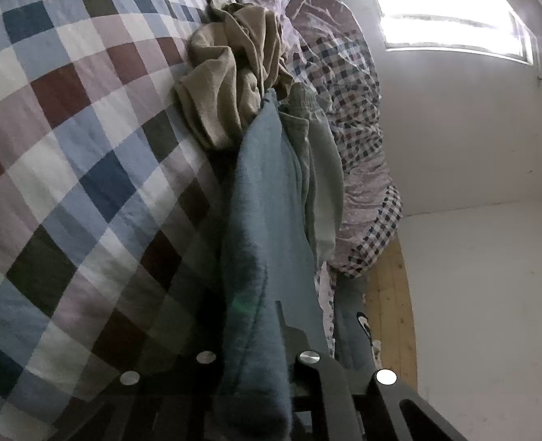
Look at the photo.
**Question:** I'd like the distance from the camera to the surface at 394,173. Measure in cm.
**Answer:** 145.6

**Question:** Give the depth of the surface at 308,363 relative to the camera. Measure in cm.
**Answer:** 7.3

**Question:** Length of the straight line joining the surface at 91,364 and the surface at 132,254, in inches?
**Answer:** 2.2

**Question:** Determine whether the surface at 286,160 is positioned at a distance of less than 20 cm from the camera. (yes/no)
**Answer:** no

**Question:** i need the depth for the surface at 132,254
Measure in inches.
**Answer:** 4.1

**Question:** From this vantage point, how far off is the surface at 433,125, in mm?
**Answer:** 1175

